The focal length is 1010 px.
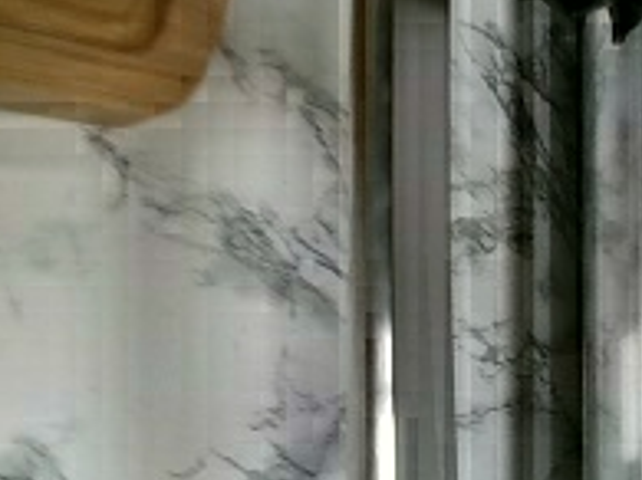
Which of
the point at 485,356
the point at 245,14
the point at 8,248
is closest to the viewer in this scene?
the point at 8,248

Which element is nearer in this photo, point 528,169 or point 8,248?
point 8,248

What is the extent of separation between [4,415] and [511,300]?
175 millimetres

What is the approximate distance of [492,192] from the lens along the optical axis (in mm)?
351

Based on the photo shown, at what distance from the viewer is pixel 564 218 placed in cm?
37.1

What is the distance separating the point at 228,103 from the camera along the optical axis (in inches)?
11.45

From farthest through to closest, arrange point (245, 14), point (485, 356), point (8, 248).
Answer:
point (485, 356)
point (245, 14)
point (8, 248)

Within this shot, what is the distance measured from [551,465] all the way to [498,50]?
0.149 metres

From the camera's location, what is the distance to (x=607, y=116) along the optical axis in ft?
1.065

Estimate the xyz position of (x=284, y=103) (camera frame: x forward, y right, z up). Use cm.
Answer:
(30.2, -1.1, 4.1)

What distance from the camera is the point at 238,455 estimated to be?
28.6 cm

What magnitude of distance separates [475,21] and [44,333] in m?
0.184

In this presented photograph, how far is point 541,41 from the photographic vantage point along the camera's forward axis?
0.372 m

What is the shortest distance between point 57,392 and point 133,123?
0.070 metres

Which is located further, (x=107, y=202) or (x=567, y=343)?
(x=567, y=343)

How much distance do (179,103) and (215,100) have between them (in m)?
0.030

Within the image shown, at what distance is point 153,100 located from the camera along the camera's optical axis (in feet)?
0.838

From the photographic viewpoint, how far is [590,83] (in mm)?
329

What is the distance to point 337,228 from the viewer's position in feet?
1.019

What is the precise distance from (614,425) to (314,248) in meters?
0.110

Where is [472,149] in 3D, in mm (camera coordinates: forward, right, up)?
(347, 52, 31)

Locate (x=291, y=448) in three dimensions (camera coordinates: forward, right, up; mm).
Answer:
(296, -8, -60)

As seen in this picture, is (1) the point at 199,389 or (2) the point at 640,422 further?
(2) the point at 640,422
